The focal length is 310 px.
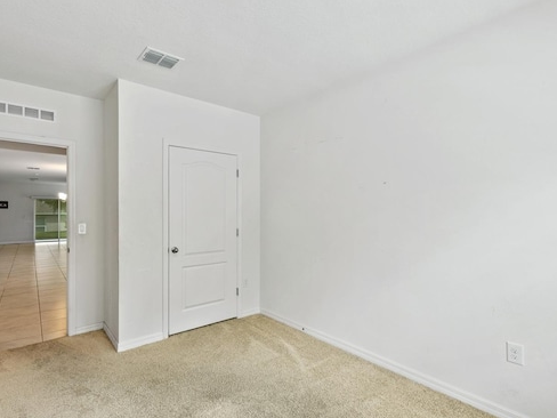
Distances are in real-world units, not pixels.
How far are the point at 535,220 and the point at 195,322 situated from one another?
313 centimetres

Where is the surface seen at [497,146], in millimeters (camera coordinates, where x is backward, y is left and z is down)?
(-2024, -1413, -401)

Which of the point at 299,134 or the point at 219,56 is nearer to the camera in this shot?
the point at 219,56

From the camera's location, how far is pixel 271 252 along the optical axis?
378 centimetres

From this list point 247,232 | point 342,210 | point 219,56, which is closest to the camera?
point 219,56

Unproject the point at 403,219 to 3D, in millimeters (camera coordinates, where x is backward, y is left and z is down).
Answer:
(-2504, -1009, 90)

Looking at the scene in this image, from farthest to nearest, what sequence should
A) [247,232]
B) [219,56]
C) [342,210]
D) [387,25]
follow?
[247,232] > [342,210] > [219,56] > [387,25]

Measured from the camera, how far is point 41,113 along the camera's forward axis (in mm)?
2994

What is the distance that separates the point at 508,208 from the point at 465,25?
49.1 inches

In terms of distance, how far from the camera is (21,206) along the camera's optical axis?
12.4 meters

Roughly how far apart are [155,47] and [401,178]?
2.17m

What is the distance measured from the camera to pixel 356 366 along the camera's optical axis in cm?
262

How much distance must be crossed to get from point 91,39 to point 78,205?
1.72 meters

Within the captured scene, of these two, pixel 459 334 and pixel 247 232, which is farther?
pixel 247 232

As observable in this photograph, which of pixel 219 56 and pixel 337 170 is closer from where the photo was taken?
pixel 219 56

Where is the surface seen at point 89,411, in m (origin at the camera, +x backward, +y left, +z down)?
(-1.97, 1.25, 1.33)

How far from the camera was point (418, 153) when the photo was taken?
7.95 feet

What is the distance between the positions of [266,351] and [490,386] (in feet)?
5.69

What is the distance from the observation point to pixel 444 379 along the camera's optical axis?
2.25m

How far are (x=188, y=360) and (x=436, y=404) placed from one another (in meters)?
1.97

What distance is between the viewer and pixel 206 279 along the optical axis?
3.48 meters

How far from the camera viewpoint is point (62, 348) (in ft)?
9.30

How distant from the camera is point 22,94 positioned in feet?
9.46
